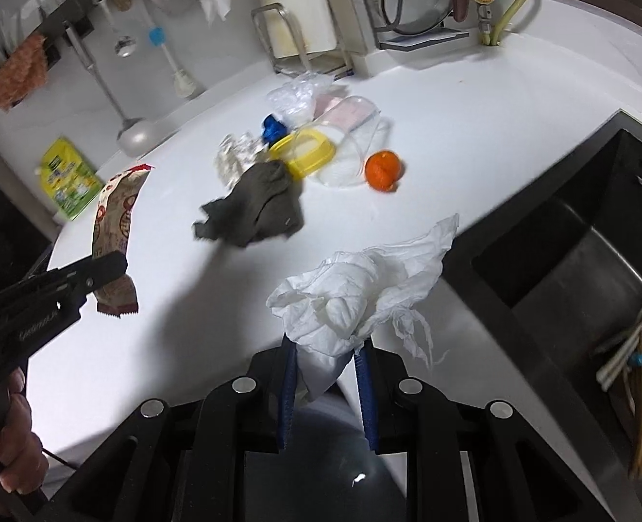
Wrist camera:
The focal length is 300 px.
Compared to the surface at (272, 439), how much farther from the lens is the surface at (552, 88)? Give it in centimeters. ~22 cm
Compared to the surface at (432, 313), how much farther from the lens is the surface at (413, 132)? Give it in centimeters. ~12 cm
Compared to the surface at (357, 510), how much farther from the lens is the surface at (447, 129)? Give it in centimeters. ~16 cm
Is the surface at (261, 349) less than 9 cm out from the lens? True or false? false
